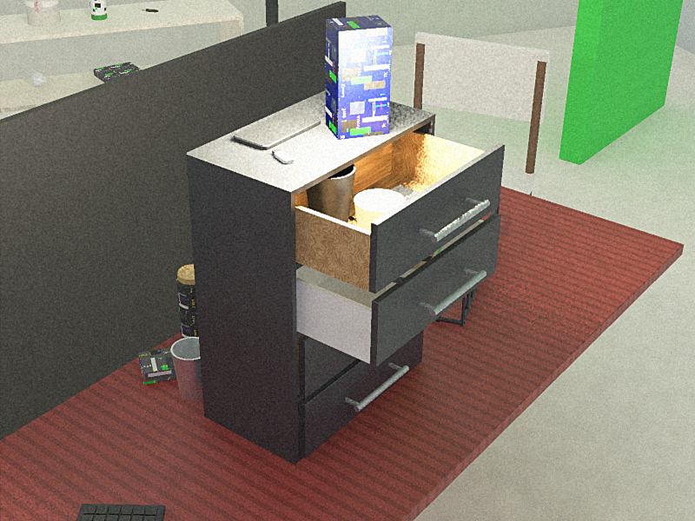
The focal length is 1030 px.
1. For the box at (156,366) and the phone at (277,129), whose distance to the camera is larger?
the box
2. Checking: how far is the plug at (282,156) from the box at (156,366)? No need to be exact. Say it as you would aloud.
fifty-six centimetres
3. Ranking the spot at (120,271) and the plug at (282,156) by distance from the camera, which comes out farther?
the spot at (120,271)
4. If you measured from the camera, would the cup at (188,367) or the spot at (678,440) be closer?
the cup at (188,367)
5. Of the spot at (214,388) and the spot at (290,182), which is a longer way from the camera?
the spot at (214,388)
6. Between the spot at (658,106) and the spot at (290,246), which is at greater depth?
the spot at (658,106)
